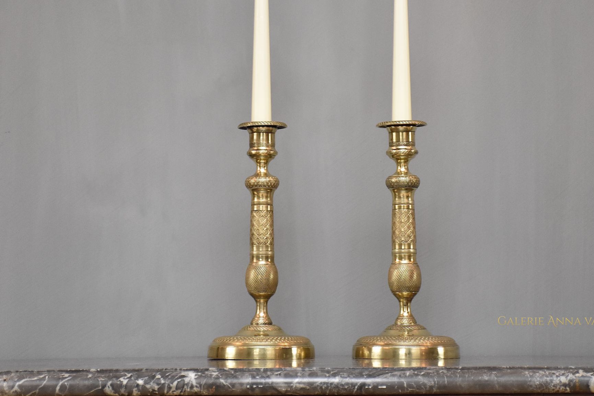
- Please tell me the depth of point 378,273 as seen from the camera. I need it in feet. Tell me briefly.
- 4.5 ft or so.
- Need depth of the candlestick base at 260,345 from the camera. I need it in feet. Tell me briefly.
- Approximately 3.6 ft.
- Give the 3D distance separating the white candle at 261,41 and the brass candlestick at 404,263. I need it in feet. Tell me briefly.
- Close to 1.0 ft.
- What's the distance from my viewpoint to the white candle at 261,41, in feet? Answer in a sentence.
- The depth is 3.9 ft.
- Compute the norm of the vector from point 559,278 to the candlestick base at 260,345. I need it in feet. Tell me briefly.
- Around 1.5 ft, point to point.
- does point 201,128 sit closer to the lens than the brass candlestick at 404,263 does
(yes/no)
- No.
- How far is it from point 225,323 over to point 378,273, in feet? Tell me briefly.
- About 0.7 ft, straight-line.
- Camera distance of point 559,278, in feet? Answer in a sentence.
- That's 4.4 ft.
